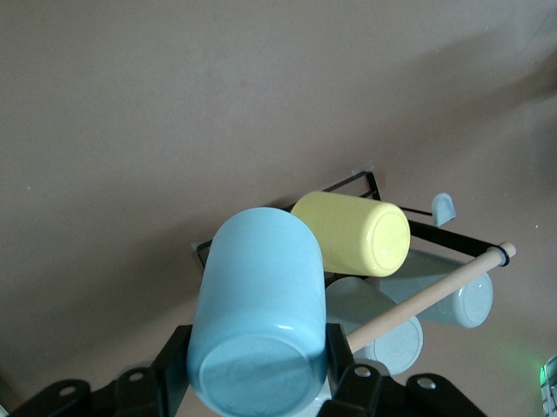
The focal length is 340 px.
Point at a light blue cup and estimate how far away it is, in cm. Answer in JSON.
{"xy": [258, 356], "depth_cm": 12.2}
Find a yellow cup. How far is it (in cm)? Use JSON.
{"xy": [362, 234], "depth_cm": 25.2}
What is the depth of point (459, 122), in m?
0.477
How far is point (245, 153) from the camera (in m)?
0.376
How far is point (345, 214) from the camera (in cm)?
27.0
